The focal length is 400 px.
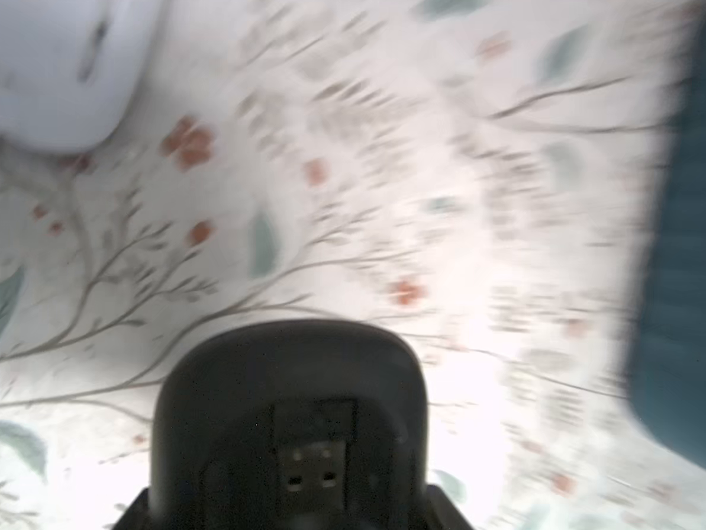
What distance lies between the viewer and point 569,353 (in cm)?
22.3

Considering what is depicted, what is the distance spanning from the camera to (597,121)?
0.702 feet

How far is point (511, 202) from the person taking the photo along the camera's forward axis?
197mm

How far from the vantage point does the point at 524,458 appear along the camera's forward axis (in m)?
0.22

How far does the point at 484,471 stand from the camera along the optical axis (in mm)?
208

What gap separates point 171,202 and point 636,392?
24.0cm

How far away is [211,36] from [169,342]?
0.332ft

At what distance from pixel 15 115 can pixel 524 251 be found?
203mm

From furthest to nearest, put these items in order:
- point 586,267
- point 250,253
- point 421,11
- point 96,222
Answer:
point 586,267, point 421,11, point 250,253, point 96,222

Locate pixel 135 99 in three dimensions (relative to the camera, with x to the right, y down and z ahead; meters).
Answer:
(-0.072, -0.051, 0.123)

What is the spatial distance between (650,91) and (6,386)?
0.30 meters

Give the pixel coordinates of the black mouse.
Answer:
[291, 412]

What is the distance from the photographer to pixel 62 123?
10.1cm

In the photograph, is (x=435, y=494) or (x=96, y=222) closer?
(x=435, y=494)

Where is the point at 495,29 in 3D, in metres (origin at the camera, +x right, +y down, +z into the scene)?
(0.057, -0.092, 0.183)

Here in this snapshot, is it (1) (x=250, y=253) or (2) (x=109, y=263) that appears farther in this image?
(1) (x=250, y=253)

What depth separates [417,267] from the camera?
0.586 ft

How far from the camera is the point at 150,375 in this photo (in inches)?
5.24
